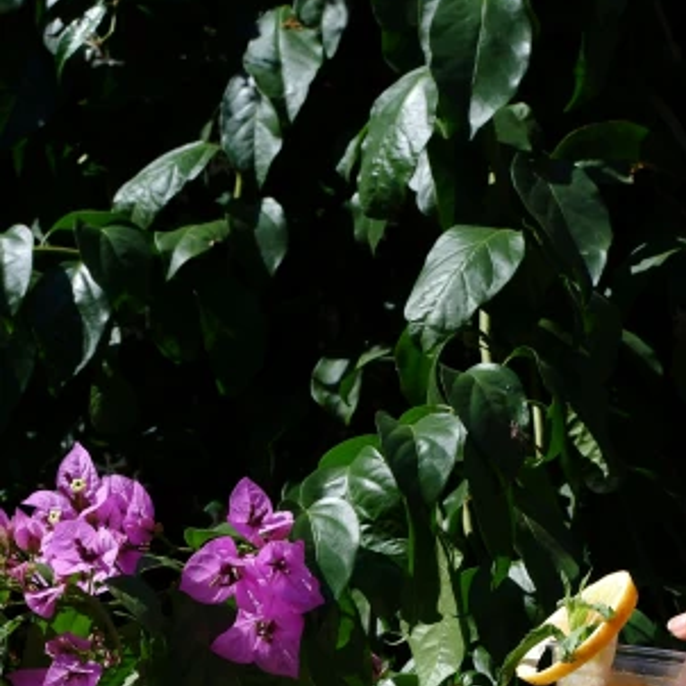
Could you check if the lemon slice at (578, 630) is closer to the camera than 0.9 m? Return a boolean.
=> false
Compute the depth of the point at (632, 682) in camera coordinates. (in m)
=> 1.315 m
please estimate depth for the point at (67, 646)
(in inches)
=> 62.6 in
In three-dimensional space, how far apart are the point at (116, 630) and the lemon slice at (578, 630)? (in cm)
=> 37.1 cm
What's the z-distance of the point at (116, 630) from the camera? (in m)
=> 1.601 m
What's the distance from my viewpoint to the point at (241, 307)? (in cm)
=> 191.7 cm
